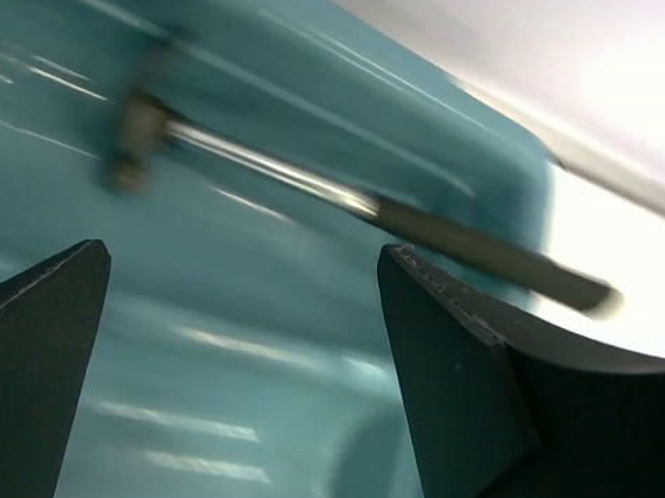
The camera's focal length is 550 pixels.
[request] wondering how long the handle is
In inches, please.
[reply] 4.5
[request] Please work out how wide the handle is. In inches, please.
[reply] 0.6
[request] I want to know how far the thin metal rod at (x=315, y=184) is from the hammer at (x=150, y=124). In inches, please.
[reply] 2.9
